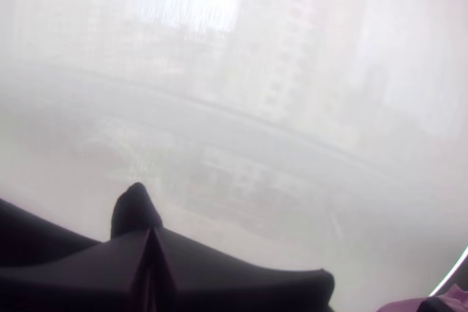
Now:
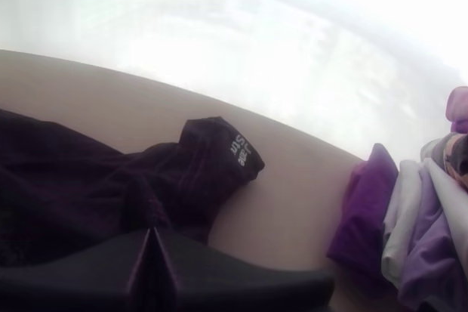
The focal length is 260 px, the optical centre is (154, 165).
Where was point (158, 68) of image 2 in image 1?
[75, 214]
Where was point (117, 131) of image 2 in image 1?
out of view
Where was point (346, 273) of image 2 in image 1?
out of view
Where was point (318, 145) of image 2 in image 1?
out of view
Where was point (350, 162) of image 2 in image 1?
out of view
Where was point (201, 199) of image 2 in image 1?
out of view
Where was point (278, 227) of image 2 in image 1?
out of view
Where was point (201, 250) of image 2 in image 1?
on the gripper
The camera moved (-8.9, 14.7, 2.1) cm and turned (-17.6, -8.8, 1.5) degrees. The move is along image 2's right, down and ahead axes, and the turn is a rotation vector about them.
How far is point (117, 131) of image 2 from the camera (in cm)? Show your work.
Same point in image 1: out of view, so can't triangulate
Depth ≈ 28.3 cm
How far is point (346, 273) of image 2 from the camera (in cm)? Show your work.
Same point in image 1: out of view, so can't triangulate
Depth ≈ 17.8 cm
